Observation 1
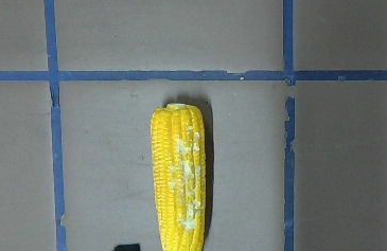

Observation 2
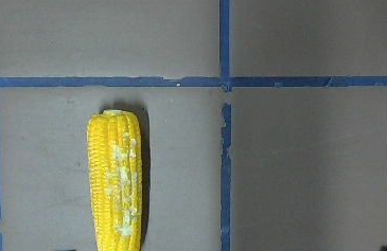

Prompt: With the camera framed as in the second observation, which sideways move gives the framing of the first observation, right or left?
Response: left

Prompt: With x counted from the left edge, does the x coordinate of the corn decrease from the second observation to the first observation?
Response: no

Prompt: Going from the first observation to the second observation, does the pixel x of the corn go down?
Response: yes

